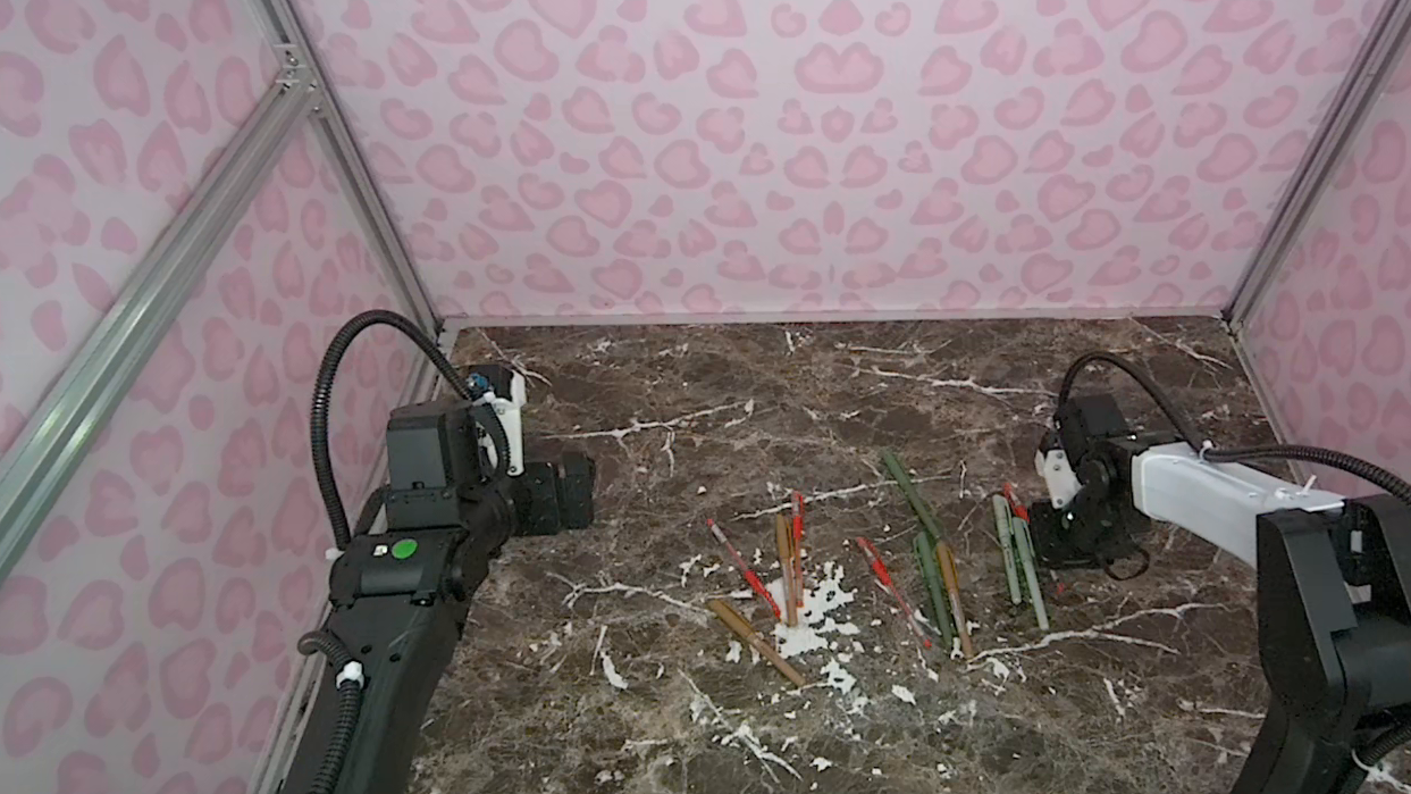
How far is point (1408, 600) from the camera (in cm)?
51.1
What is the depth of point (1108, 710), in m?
0.876
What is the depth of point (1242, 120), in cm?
103.4
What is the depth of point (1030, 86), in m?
1.005
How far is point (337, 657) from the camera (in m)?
0.491
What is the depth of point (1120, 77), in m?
0.994
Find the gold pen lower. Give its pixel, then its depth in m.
(736, 621), 0.932 m
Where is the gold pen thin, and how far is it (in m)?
(946, 551), 0.986 m
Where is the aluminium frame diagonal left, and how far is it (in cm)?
(208, 205), 78.7 cm
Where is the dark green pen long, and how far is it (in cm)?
(887, 453), 107.0 cm
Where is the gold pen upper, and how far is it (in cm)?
(784, 528), 100.4 cm
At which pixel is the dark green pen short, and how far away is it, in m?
(926, 557), 0.974 m
